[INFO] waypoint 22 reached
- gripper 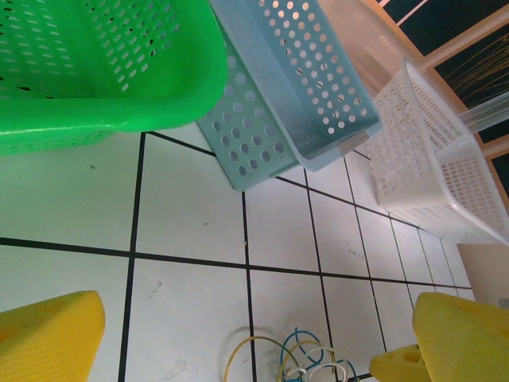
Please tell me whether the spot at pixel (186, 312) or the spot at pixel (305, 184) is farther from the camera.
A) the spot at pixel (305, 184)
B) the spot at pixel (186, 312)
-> A) the spot at pixel (305, 184)
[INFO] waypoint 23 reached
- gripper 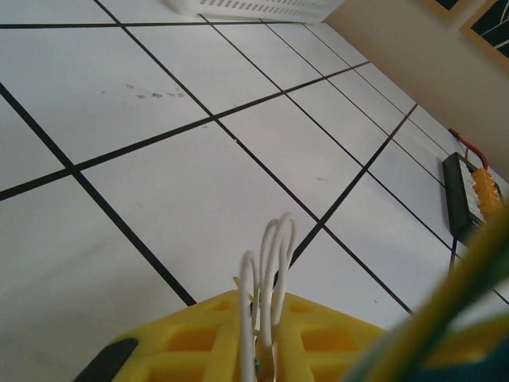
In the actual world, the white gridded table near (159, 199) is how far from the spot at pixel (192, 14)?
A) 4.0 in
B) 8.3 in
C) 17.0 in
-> B) 8.3 in
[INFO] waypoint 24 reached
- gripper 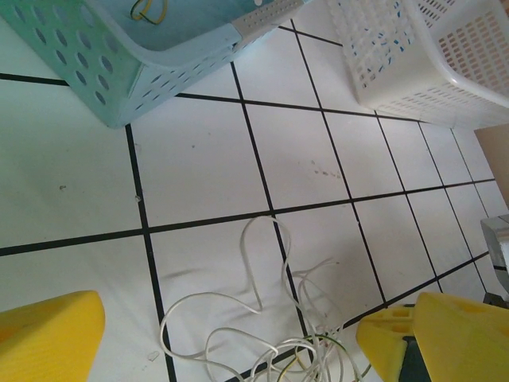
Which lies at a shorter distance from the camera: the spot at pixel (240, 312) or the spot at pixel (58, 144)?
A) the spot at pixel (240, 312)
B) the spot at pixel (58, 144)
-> B) the spot at pixel (58, 144)
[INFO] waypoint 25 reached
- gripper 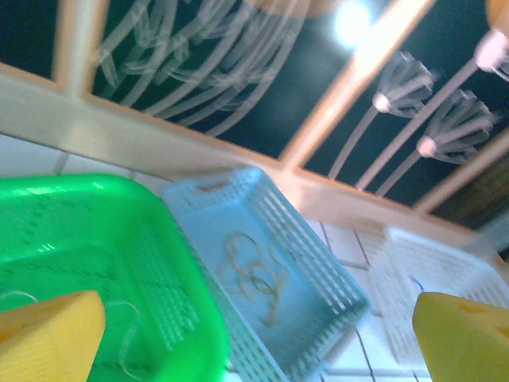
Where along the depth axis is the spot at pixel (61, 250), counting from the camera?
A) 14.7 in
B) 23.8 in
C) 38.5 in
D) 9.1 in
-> A) 14.7 in
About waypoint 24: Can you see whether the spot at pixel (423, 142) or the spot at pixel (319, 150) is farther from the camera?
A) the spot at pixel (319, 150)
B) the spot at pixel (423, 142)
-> B) the spot at pixel (423, 142)
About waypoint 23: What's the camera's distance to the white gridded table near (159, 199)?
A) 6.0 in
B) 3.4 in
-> A) 6.0 in
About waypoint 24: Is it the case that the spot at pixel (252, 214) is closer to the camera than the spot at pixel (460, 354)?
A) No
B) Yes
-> A) No
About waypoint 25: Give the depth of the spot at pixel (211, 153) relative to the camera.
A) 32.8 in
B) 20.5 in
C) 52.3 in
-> B) 20.5 in
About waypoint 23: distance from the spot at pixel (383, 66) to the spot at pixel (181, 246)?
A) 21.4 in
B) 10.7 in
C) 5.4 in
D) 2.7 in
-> A) 21.4 in
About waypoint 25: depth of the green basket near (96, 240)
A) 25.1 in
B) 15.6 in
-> B) 15.6 in
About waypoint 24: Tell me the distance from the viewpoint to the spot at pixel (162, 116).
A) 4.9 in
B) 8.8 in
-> B) 8.8 in
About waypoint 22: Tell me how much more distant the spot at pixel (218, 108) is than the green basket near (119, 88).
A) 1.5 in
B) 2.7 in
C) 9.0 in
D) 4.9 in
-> A) 1.5 in
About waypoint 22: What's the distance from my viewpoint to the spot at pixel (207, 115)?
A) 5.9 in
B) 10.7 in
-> B) 10.7 in
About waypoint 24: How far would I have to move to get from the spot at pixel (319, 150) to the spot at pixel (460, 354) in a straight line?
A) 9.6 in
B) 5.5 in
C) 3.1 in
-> A) 9.6 in
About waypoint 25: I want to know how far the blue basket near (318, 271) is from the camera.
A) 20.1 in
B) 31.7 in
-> A) 20.1 in
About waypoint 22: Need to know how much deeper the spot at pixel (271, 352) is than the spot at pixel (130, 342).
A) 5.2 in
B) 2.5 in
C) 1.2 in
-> B) 2.5 in
